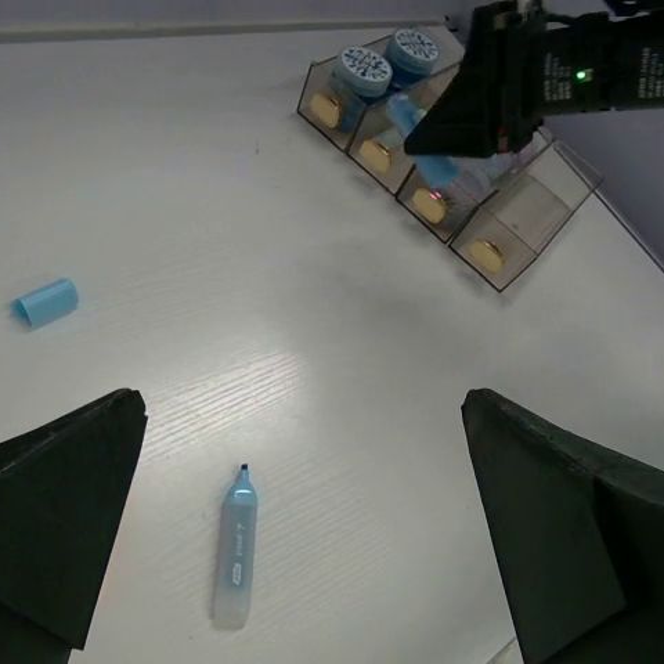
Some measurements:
1. Which is in closer range of the fingertips, the blue marker at (231, 605) or the blue roll at (44, 305)?
the blue marker
